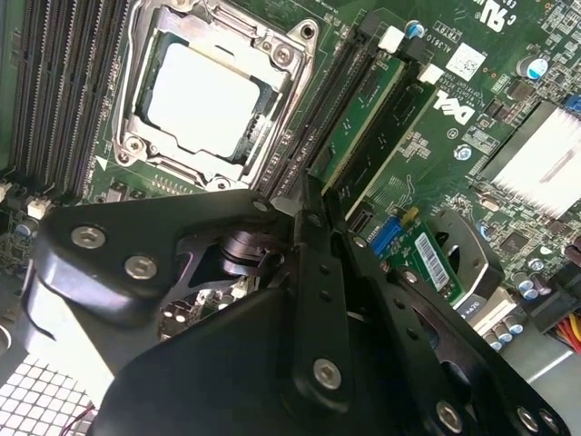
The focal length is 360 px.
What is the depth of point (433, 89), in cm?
13.3
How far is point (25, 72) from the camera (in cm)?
16.2
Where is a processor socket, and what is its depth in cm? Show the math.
Location: (214, 95)
Endpoints: (125, 76), (292, 112)
Size in the image = sqrt((292 - 125)^2 + (112 - 76)^2) = 171 px
Actual size: about 7.7 cm
Distance = focal length * actual size / size in the image = 360 * 7.7 / 171 = 16.2 cm
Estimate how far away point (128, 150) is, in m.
0.18
